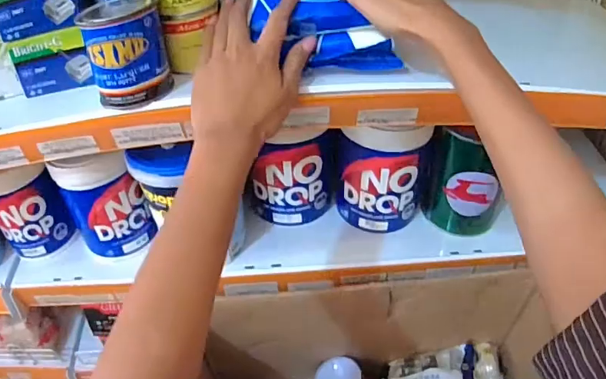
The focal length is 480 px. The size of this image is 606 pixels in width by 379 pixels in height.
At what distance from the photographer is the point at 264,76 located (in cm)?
34.2

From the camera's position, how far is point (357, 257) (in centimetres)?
53.8

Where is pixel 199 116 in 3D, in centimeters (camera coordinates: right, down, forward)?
(-7.4, -5.4, 33.9)

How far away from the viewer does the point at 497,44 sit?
0.955m

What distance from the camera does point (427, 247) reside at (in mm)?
553

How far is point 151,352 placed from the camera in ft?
0.698

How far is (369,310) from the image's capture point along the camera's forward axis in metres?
0.535

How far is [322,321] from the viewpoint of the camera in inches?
21.30

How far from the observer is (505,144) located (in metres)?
0.258

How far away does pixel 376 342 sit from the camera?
0.587m
